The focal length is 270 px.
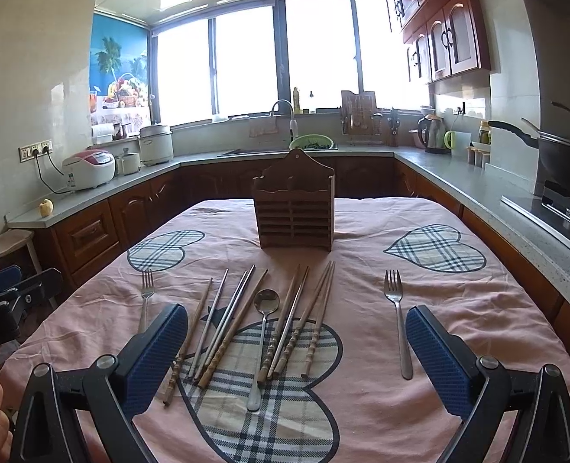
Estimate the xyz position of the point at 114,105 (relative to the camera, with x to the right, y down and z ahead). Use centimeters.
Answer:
(-147.8, -106.6, 175.5)

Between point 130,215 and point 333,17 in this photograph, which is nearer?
point 130,215

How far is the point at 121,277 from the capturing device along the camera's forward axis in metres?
0.437

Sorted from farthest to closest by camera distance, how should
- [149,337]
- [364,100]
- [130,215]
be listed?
[364,100] > [130,215] > [149,337]

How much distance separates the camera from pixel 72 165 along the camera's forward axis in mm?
1106

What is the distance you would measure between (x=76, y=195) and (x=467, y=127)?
2406 mm

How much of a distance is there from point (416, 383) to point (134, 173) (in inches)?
69.95

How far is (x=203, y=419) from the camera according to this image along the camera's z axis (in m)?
0.200

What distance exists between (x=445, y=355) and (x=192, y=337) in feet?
1.019

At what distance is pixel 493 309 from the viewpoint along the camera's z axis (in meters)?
0.271

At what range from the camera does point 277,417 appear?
203mm

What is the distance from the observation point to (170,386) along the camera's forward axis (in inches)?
9.19

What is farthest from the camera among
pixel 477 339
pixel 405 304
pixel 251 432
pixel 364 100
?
pixel 364 100

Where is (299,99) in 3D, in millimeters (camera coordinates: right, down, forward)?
(115, -1077, 1987)

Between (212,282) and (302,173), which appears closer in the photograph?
(212,282)

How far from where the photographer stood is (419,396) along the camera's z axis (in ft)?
0.641

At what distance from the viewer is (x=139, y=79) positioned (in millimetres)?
2012

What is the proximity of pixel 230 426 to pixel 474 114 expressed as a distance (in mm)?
1879

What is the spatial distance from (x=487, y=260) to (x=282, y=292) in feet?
1.242

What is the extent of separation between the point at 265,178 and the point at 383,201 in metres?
0.395

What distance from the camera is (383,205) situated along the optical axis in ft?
2.336

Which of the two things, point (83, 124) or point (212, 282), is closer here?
point (212, 282)

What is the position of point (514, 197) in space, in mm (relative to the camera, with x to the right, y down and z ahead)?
(673, -98, 562)
